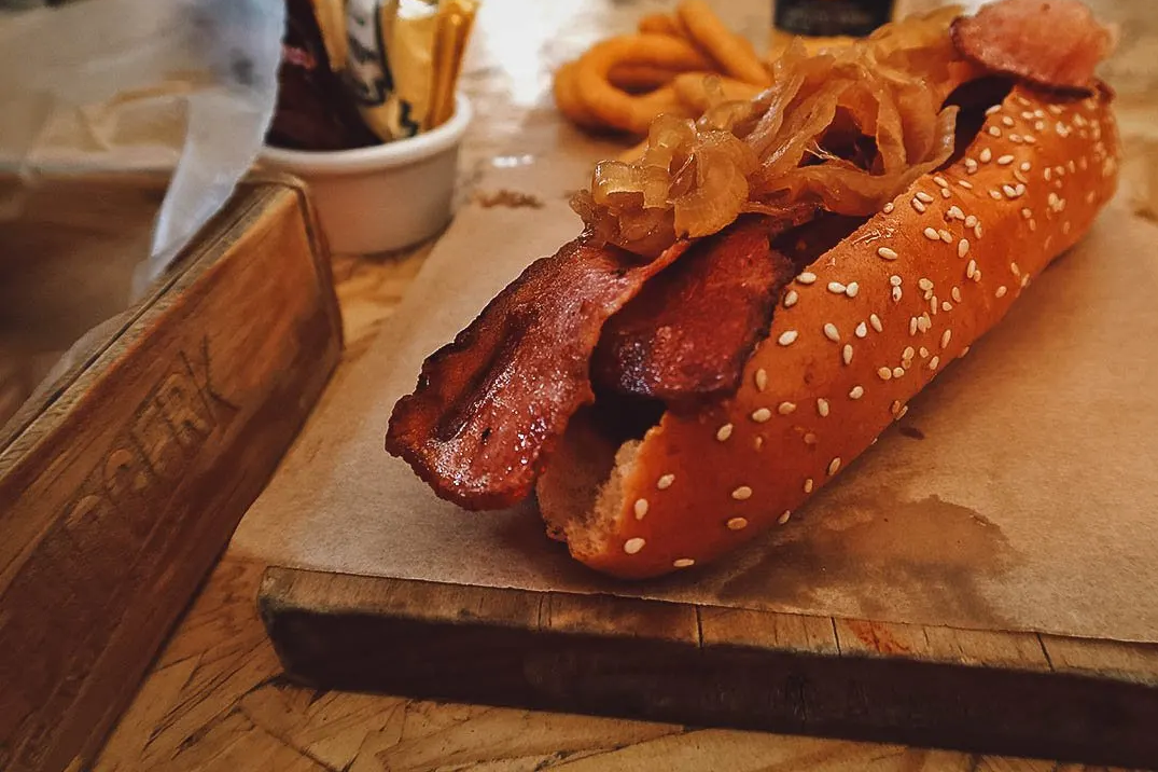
### For my depth test, please say which of the hot dog and the onion ring at pixel x=622, y=101 is the farther object.
onion ring

### Tell which is farther away: the surface at x=865, y=639 or the condiment packet at pixel x=393, y=39.
condiment packet at pixel x=393, y=39

### What depth would a depth sensor at the camera report for the sesame seed bun? Use inches.
9.9

### In three-dimensional space, how far apart are the sesame seed bun at pixel x=845, y=348 and the hot dog at pixel x=775, y=286? Use inches.
0.9

### What is the distance between the camera and the surface at x=373, y=519? Use inches.
10.0

